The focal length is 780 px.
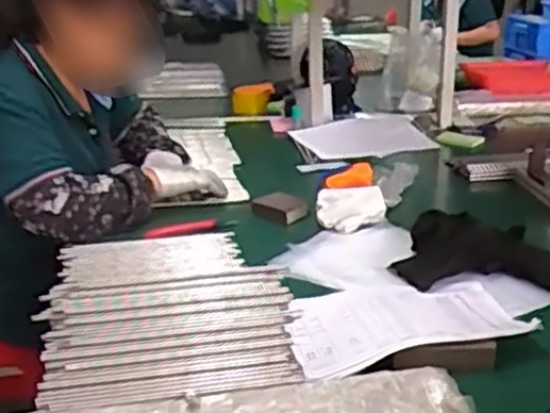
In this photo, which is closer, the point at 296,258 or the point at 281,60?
the point at 296,258

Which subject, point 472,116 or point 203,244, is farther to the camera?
point 472,116

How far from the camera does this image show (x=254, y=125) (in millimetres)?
1859

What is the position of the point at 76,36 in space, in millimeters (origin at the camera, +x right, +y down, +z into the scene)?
(-312, -267, 1319)

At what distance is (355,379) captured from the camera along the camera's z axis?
2.547ft

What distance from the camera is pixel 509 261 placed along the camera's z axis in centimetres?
105.6

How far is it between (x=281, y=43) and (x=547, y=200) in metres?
1.460

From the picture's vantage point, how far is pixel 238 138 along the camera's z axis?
176.2cm

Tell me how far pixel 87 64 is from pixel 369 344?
2.536 feet

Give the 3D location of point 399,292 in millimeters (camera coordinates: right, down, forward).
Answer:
(167, 115, 1028)

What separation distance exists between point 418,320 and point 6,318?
2.664ft

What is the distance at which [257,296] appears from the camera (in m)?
0.864

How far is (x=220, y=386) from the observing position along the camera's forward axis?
76.5cm

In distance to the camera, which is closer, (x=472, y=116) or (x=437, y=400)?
(x=437, y=400)

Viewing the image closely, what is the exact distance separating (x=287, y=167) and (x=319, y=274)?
537mm

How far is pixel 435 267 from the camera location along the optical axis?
1.049 metres

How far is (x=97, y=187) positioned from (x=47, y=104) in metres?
0.163

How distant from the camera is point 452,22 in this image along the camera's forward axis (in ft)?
6.055

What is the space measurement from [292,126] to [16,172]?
0.728 m

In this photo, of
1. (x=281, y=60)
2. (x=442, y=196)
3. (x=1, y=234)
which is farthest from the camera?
(x=281, y=60)

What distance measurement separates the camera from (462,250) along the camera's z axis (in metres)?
1.049

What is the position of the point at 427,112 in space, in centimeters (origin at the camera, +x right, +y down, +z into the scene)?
(37.1, -22.8, 188.8)

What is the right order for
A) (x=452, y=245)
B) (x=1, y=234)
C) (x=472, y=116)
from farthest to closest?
(x=472, y=116)
(x=1, y=234)
(x=452, y=245)
